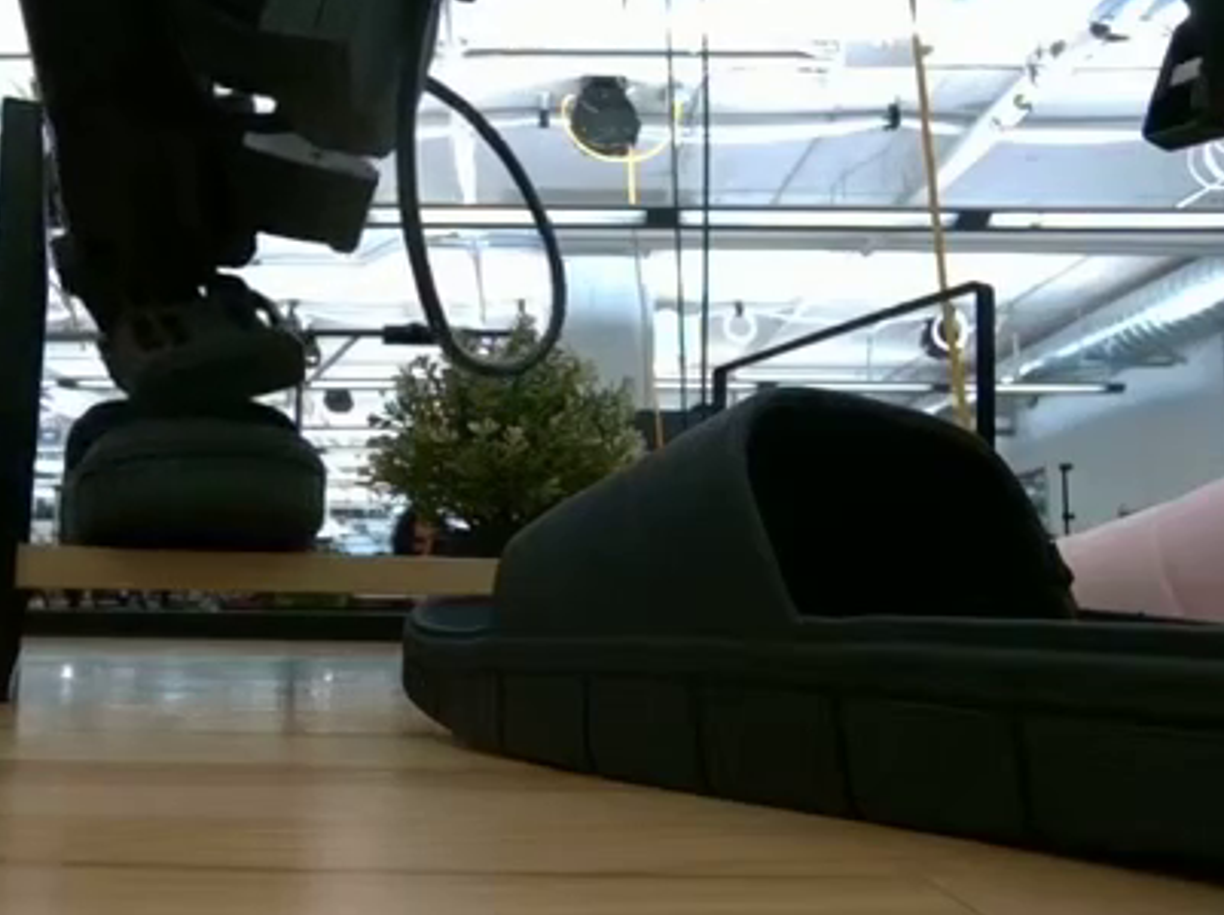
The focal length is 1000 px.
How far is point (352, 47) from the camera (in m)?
0.27
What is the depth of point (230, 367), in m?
0.31
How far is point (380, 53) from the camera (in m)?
0.28
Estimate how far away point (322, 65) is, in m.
0.28
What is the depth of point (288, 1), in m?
0.27
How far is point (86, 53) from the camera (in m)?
0.30
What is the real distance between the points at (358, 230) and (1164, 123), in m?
0.34
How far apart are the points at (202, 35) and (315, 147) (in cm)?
10.4
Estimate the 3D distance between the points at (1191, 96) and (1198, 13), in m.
0.08
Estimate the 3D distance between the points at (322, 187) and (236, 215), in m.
0.03
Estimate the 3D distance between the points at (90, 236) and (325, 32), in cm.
12.4
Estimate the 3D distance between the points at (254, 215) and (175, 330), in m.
0.07
